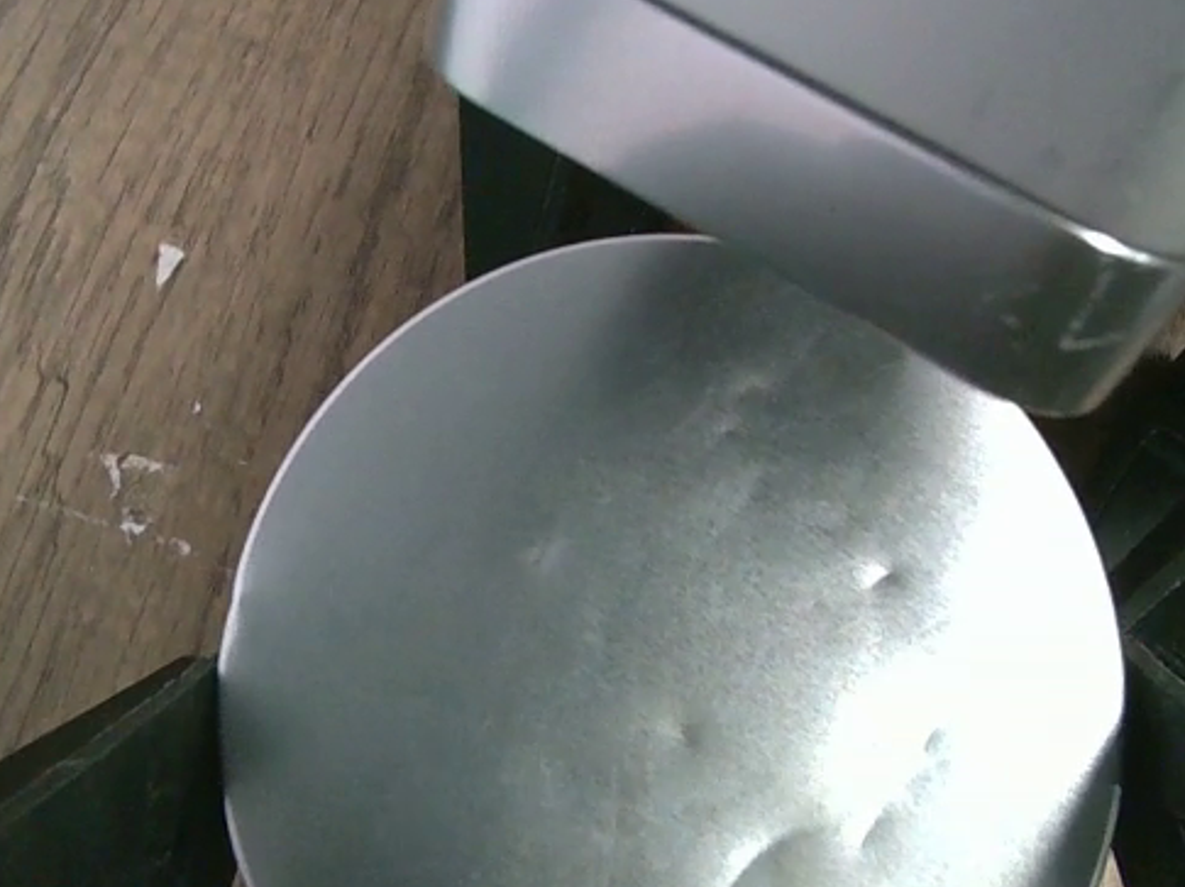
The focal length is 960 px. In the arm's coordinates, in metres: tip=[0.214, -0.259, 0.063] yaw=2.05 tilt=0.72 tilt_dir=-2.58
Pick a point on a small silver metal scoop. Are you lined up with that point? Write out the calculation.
Small silver metal scoop: at (665, 609)
Spot straight below the gripper: (673, 709)
Error right in the image ≈ 0.001 m
Error up in the image ≈ 0.010 m
Image right, in the arm's axes = (cos(yaw), sin(yaw)) = (cos(2.05), sin(2.05)) = (-0.461, 0.887)
Image up, in the arm's axes = (-sin(yaw), cos(yaw)) = (-0.887, -0.461)
Move = error right × image right + error up × image up = 0.001 × (-0.461, 0.887) + 0.010 × (-0.887, -0.461) = (-0.009, -0.004) m
Goal = tip + move = (0.214, -0.259) + (-0.009, -0.004) = (0.205, -0.263) m
Length of the move = √((-0.009)² + (-0.004)²) = 0.010 m
Lined up (within 0.02 m)? 0.010 < 0.02, so yes
